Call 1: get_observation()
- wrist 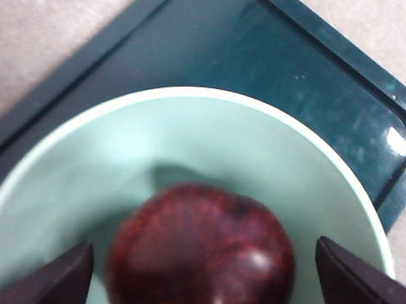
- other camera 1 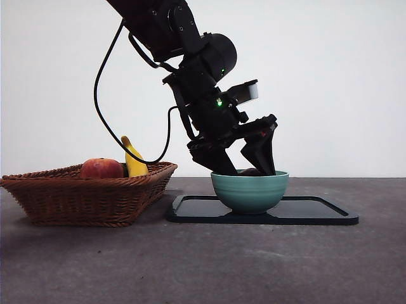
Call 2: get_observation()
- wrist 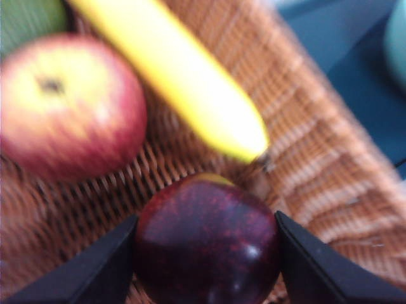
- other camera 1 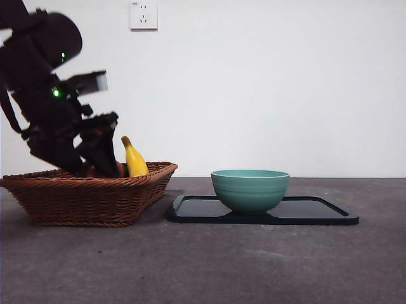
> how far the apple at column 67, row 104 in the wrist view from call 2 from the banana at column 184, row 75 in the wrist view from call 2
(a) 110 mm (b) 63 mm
(b) 63 mm
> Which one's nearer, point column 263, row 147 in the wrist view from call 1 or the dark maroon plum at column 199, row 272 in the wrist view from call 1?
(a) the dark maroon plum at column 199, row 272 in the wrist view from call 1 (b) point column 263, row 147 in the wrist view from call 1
(a) the dark maroon plum at column 199, row 272 in the wrist view from call 1
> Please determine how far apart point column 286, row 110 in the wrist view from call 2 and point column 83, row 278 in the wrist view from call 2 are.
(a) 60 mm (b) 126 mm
(b) 126 mm
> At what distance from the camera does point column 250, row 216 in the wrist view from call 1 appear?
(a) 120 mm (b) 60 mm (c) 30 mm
(a) 120 mm
